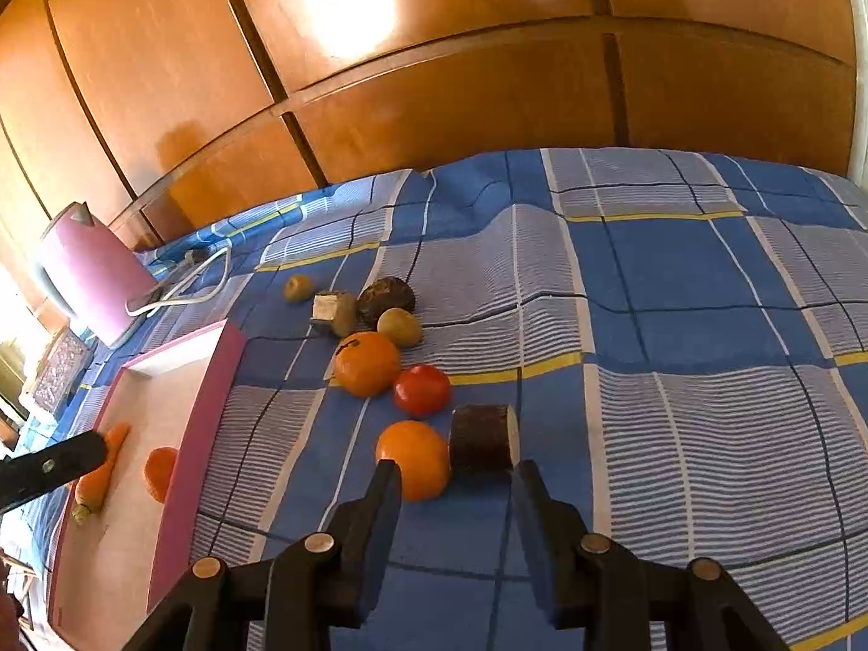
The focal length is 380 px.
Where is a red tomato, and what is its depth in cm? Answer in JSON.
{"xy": [422, 390], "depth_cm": 20.1}
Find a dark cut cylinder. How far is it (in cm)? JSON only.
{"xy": [484, 437], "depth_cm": 15.8}
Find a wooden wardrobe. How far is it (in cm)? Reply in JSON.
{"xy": [465, 57], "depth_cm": 31.6}
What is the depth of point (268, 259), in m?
0.40
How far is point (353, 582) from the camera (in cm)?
6.9
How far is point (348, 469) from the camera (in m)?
0.20
